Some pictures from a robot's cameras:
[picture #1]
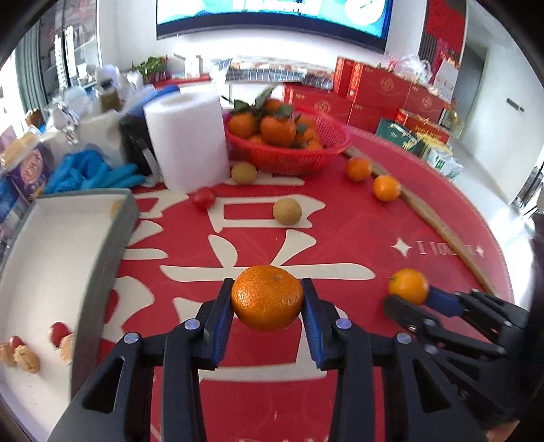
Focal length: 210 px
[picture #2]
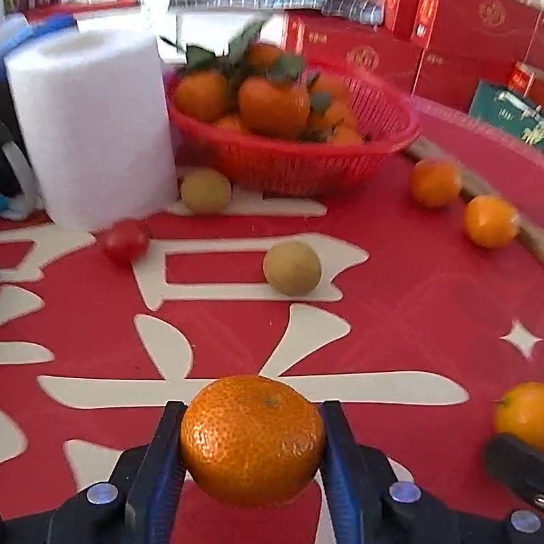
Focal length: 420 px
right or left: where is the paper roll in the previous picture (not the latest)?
Left
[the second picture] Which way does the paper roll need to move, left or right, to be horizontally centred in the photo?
Right
